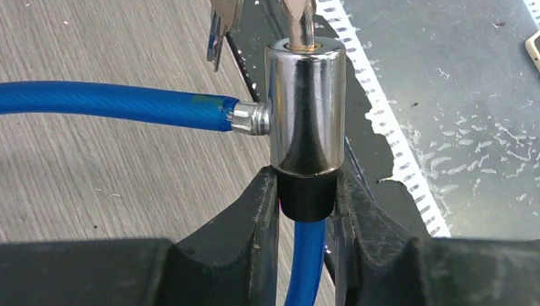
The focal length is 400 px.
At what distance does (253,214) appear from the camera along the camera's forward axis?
0.332 feet

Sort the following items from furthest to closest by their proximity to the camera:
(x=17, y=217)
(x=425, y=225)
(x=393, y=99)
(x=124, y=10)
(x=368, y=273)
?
(x=393, y=99), (x=425, y=225), (x=124, y=10), (x=17, y=217), (x=368, y=273)

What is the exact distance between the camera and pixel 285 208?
5.24 inches

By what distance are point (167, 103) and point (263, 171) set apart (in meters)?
0.040

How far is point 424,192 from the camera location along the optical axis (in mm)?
359

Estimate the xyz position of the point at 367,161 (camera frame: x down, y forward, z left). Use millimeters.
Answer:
(8, 342, -86)

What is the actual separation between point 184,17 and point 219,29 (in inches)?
8.21

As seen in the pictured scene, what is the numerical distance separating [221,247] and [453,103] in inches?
15.47

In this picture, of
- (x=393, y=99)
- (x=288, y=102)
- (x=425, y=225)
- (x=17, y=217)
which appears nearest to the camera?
(x=288, y=102)

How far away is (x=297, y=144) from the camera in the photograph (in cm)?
12.0

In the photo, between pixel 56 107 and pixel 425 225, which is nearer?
pixel 56 107

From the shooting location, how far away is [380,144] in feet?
1.158

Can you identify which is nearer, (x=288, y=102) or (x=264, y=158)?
(x=288, y=102)

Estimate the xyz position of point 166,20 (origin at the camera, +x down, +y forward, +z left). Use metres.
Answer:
(-0.101, 0.306, 0.079)

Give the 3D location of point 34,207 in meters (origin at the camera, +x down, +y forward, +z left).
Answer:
(0.031, 0.246, 0.136)

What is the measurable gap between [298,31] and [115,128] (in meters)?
0.197

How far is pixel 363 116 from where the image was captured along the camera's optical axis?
35.3 centimetres

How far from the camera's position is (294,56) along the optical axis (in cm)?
10.9

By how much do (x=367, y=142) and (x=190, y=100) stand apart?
0.796 feet

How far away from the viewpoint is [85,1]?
0.938 ft

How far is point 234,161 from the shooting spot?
0.299 metres

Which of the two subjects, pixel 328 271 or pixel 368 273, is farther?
pixel 328 271

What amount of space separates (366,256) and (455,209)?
343 millimetres
